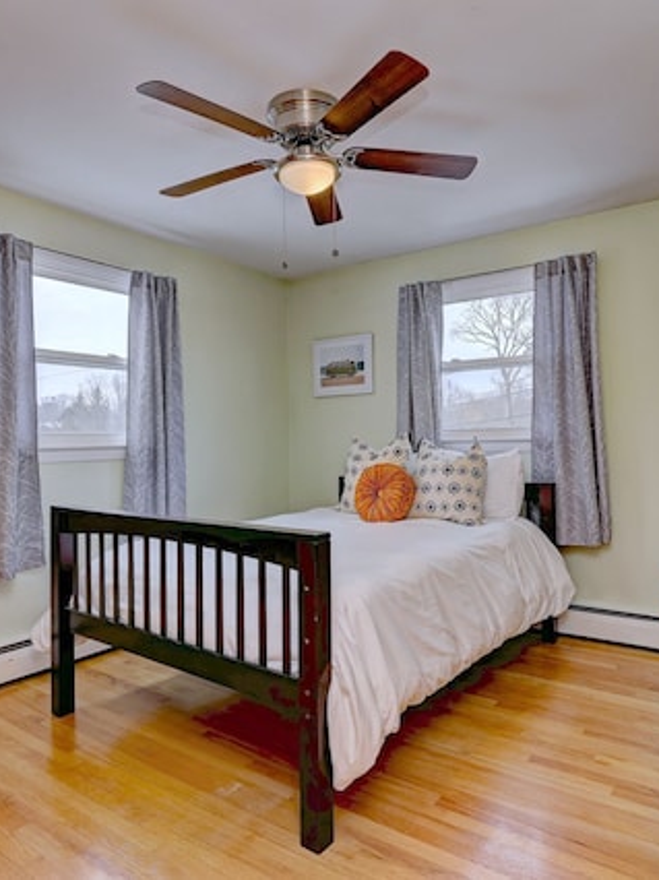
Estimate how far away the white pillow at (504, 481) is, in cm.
343.8
